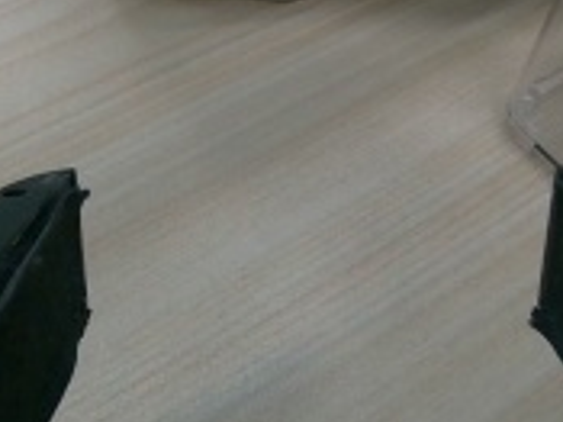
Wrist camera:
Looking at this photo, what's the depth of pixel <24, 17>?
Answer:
19.6 cm
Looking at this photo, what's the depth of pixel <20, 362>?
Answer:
7.6 cm
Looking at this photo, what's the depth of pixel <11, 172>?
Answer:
16.9 cm
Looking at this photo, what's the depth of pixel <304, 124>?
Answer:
18.1 cm
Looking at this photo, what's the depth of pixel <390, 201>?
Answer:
16.9 cm
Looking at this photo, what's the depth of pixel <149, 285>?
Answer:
15.6 cm
